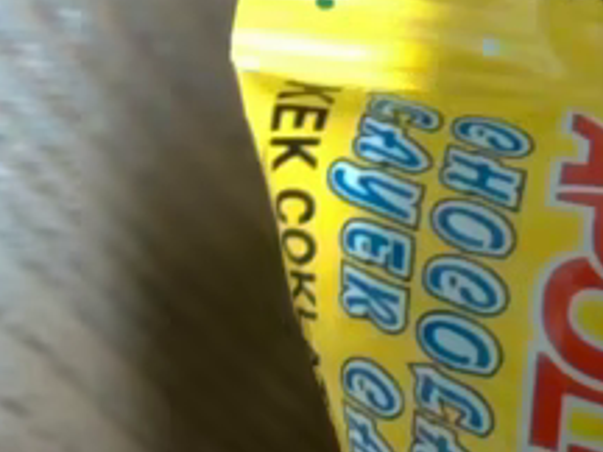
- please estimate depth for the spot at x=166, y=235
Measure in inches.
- 3.4 inches
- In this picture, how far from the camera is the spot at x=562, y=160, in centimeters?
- 6.8 centimeters
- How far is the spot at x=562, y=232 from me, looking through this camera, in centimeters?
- 6.6 centimeters
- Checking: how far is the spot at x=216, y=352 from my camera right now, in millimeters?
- 92 millimeters
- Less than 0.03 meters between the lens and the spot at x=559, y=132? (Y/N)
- N
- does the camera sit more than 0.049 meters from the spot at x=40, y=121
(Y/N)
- Y
